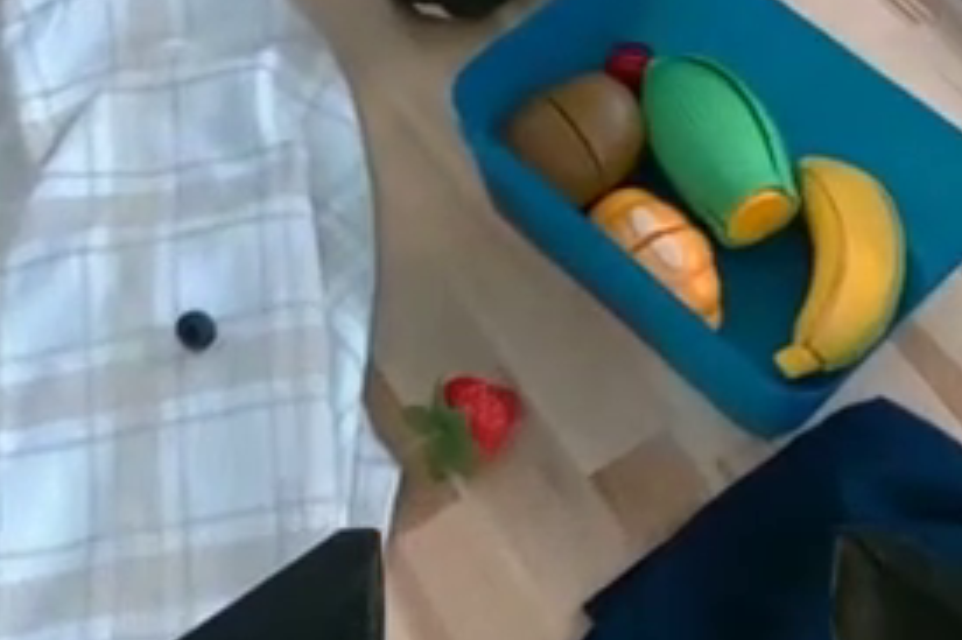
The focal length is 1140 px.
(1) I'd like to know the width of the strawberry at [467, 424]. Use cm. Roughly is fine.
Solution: 4 cm.
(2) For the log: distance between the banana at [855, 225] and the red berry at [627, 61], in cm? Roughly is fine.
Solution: 12 cm.
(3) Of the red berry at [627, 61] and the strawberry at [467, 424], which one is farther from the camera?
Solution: The red berry.
